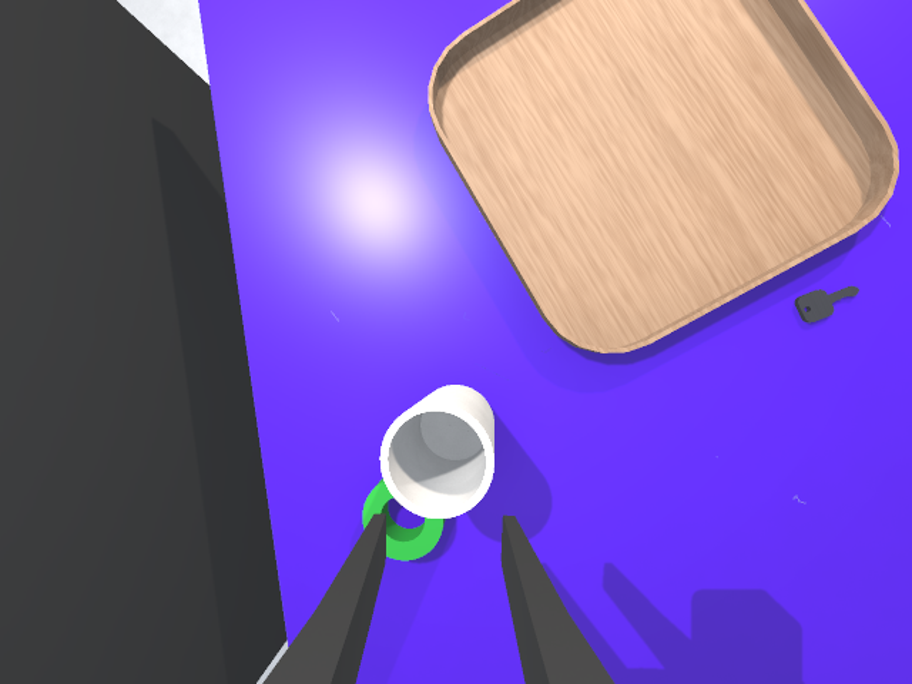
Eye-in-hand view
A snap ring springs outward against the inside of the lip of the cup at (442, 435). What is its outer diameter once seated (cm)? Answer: 5.0
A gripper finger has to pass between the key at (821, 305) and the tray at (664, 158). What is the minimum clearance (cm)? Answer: 2.3
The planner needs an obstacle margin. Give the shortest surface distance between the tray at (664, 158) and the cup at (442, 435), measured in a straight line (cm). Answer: 6.9
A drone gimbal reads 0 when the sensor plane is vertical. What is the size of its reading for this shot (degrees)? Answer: 84
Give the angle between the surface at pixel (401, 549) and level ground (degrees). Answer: 1
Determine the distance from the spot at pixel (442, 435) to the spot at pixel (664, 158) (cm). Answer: 25.0
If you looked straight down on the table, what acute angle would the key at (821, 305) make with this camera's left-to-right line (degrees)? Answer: 23
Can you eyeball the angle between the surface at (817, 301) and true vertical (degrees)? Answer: 89
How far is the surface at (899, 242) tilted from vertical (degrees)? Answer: 90
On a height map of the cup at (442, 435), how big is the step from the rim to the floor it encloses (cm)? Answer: 8.2
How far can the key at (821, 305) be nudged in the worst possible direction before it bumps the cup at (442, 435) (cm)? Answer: 21.8
